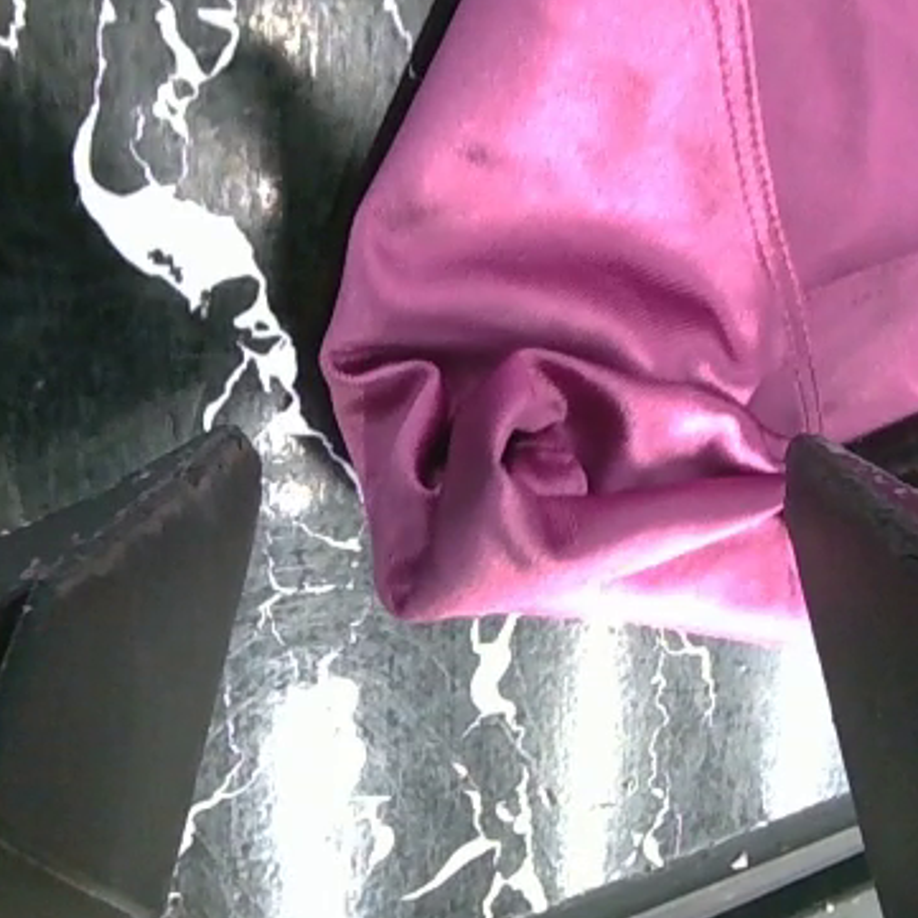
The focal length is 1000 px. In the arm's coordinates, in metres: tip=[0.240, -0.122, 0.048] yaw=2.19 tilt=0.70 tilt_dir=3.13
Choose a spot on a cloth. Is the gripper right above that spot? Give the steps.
Cloth: at (873, 26)
Going straight down, the gripper lands at: (491, 425)
Offset right in the image ≈ 0.096 m
Offset up in the image ≈ 0.062 m
Image right, in the arm's axes = (cos(yaw), sin(yaw)) = (cos(2.19), sin(2.19)) = (-0.580, 0.814)
Image up, in the arm's axes = (-sin(yaw), cos(yaw)) = (-0.814, -0.580)
Move = offset right × image right + offset up × image up = 0.096 × (-0.580, 0.814) + 0.062 × (-0.814, -0.580) = (-0.106, 0.042) m
Target = tip + move = (0.240, -0.122) + (-0.106, 0.042) = (0.134, -0.080) m
Distance to move = √((-0.106)² + 0.042²) = 0.114 m
Lined up (within 0.02 m)? 0.114 ≥ 0.02, so no
